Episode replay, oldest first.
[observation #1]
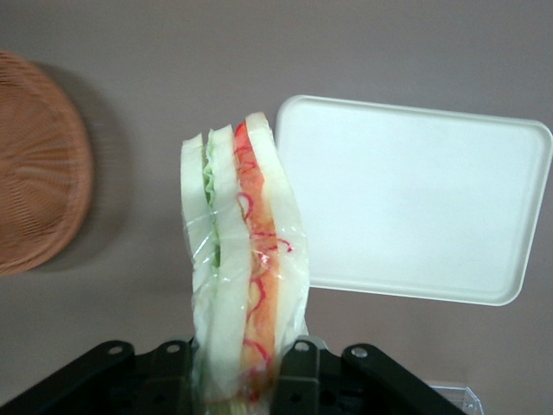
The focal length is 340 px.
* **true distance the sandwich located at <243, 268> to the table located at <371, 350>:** 0.055 meters
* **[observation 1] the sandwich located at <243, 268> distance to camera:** 0.131 meters
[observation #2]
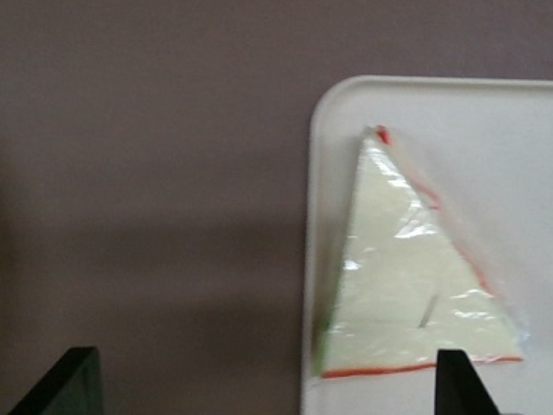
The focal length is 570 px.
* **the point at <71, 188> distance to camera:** 0.381 meters
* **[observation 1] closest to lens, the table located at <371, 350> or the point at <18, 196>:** the table located at <371, 350>
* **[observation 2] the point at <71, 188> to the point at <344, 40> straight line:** 0.201 meters
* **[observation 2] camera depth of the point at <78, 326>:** 0.391 meters
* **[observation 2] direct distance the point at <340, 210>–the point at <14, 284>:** 0.224 meters
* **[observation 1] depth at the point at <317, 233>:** 0.481 meters
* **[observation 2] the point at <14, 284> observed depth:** 0.394 meters
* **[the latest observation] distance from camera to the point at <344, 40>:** 0.344 meters
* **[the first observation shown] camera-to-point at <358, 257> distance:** 0.487 meters
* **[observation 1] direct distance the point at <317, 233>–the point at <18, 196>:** 0.424 meters
